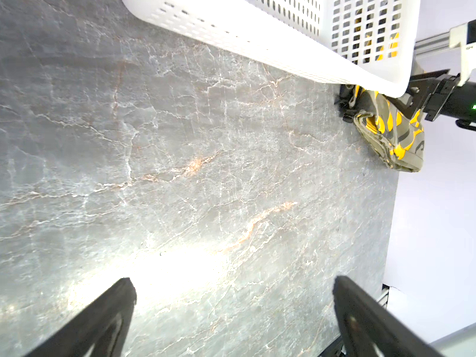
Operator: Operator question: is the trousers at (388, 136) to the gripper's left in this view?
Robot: No.
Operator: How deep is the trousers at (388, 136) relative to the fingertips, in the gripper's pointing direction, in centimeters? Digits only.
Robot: 31
